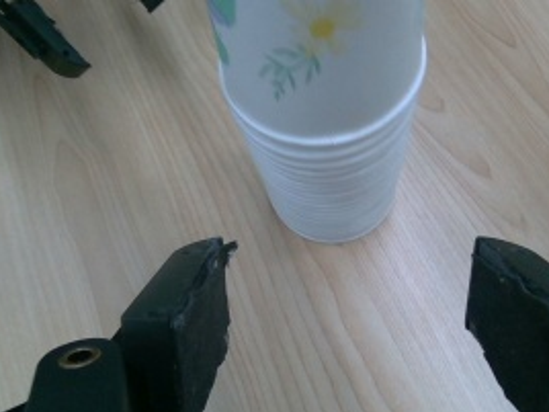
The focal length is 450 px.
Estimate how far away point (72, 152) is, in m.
0.283
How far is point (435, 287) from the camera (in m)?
0.239
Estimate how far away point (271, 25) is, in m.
0.117
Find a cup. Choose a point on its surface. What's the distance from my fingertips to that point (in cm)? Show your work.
Where the fingertips would meet: pixel (347, 271), depth ≈ 11.2 cm
Cup: pixel (320, 56), depth ≈ 12.3 cm
Forward = object depth - fingertip depth = 12.3 - 11.2 = 1.1 cm
Right of the fingertips ≈ -0.7 cm
Down from the fingertips ≈ -5.9 cm
Total distance = √(forward² + right² + down²) = √(1.1² + (-0.7)² + (-5.9)²) = 6.0 cm
